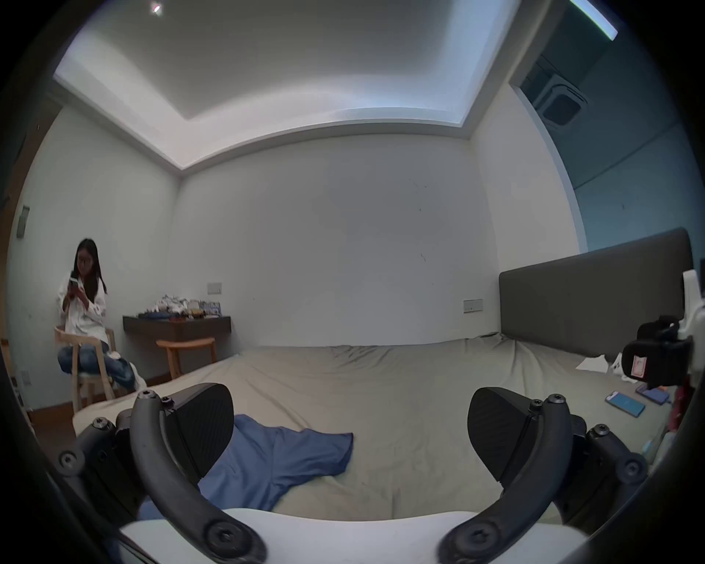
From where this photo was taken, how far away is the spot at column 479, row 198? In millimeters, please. It's about 1528 mm away.
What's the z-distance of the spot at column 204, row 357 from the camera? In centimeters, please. Close to 119.1 cm.
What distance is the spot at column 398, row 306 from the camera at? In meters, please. About 1.511 m from the camera.
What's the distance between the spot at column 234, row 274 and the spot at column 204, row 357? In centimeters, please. Around 73.8 cm, point to point.
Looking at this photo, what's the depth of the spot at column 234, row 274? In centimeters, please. That's 161.0 cm.
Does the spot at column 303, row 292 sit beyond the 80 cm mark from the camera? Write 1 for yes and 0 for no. 1
